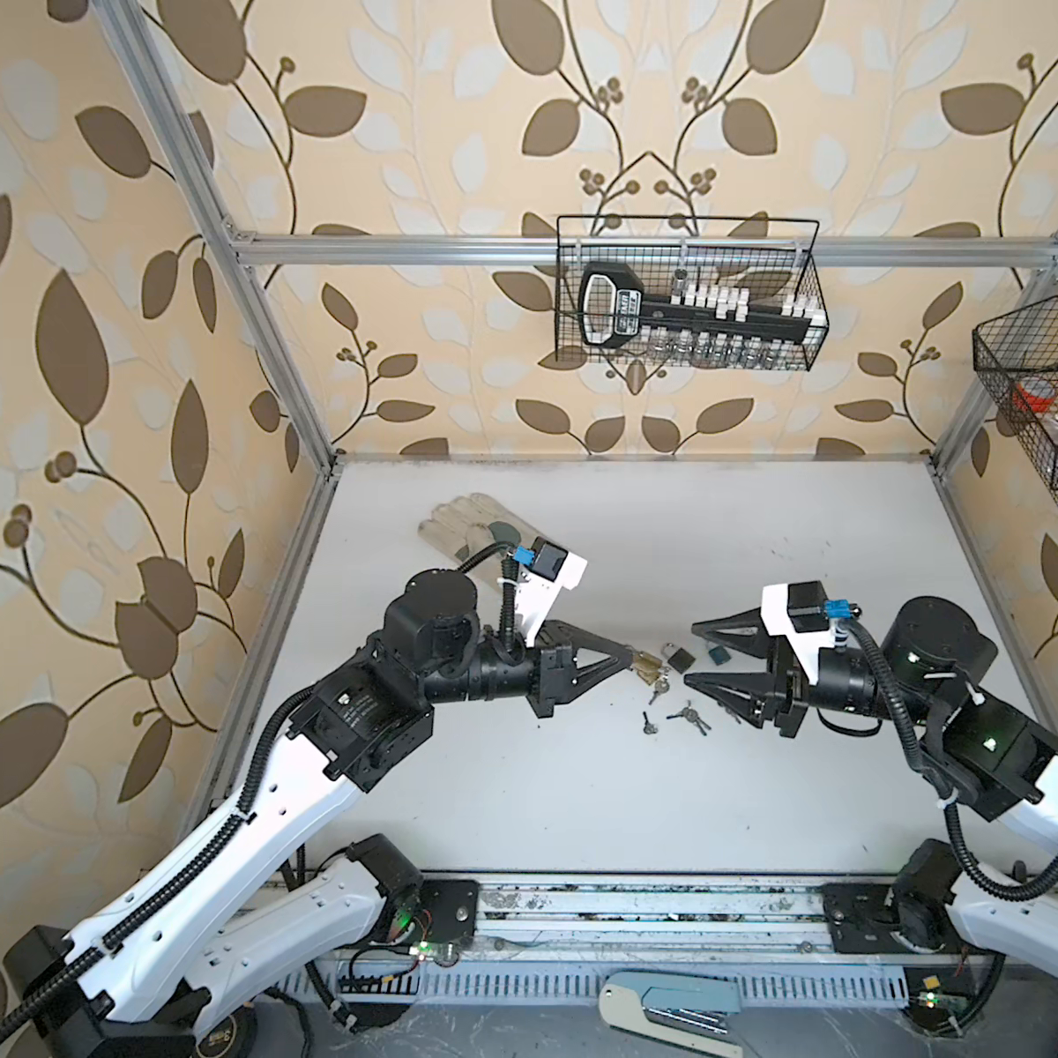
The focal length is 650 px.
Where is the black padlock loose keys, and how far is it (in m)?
(690, 713), 0.907 m
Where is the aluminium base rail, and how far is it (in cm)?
(522, 919), 76.3 cm
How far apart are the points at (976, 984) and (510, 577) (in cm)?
68.7
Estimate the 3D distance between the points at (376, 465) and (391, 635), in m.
0.80
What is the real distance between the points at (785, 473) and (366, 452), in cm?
81.0
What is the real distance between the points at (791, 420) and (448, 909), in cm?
94.6
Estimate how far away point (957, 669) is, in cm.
46.9
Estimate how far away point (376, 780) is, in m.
0.50
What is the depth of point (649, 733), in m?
0.90
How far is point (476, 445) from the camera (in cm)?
124.9
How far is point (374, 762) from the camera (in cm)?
48.2
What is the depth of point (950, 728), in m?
0.52
